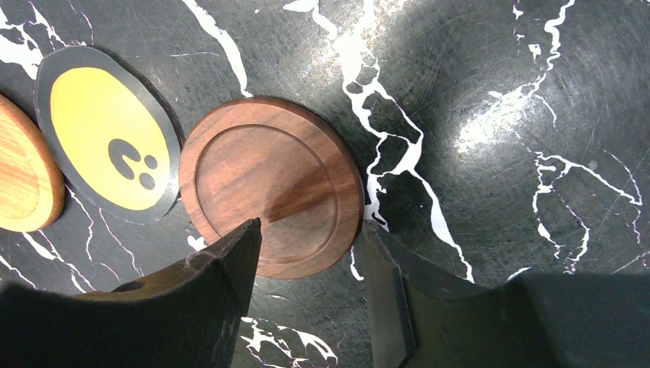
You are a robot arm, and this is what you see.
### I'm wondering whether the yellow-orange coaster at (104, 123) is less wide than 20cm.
yes

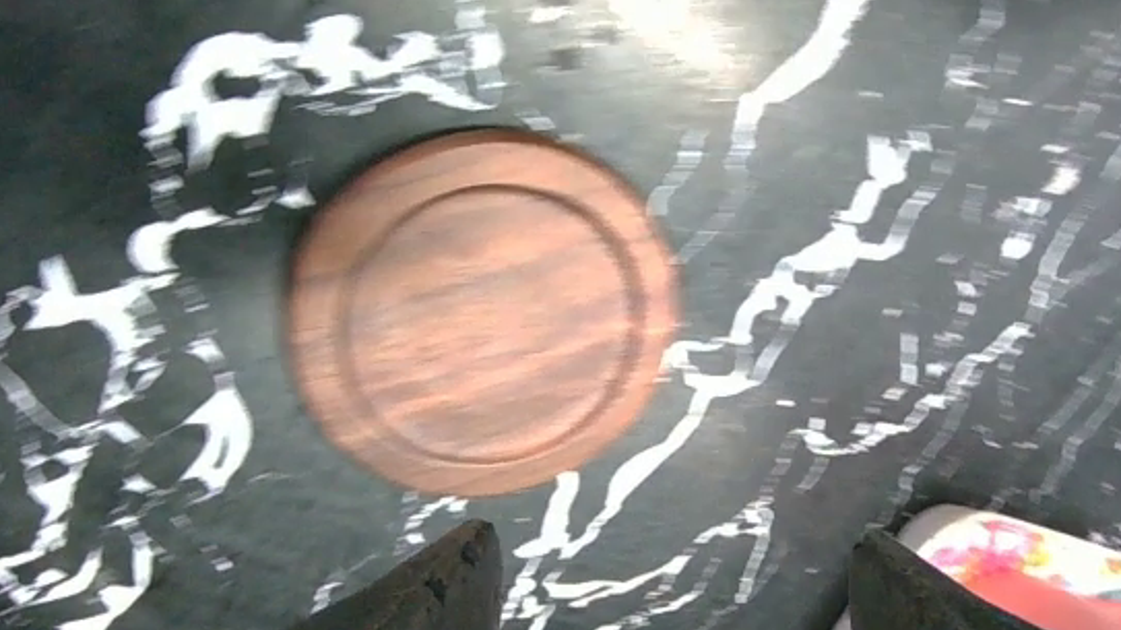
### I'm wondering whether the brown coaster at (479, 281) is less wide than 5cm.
no

